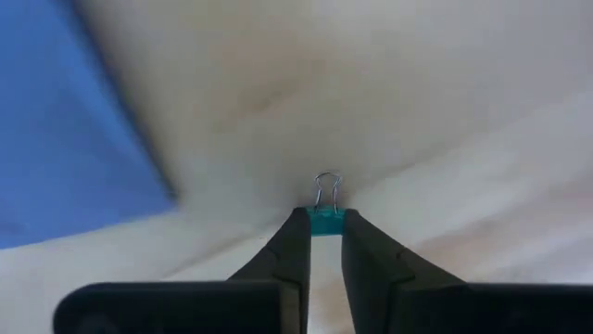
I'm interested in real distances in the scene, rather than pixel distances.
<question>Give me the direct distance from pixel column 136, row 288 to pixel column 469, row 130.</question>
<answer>10.4 cm</answer>
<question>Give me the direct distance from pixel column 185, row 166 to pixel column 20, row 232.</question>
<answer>5.4 cm</answer>
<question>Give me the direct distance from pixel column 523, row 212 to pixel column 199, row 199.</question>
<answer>13.4 cm</answer>
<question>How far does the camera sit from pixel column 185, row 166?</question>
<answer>9.1 cm</answer>
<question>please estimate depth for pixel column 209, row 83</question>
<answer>7.9 cm</answer>
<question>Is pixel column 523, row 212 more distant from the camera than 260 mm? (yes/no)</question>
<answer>no</answer>
